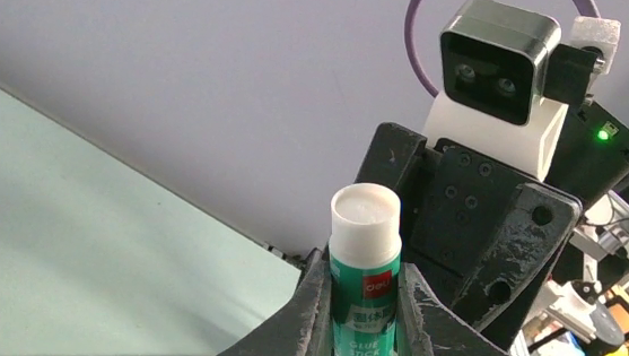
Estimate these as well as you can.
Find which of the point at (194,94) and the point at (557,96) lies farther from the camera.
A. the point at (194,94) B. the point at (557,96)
A. the point at (194,94)
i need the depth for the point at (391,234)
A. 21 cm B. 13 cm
B. 13 cm
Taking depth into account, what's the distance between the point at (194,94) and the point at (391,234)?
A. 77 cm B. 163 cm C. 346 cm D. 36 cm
A. 77 cm
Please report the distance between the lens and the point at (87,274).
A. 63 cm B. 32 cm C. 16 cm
A. 63 cm
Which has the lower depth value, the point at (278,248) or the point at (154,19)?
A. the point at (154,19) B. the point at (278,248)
A. the point at (154,19)
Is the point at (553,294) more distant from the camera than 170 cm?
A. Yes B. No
B. No
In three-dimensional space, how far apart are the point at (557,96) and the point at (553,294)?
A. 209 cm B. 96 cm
B. 96 cm
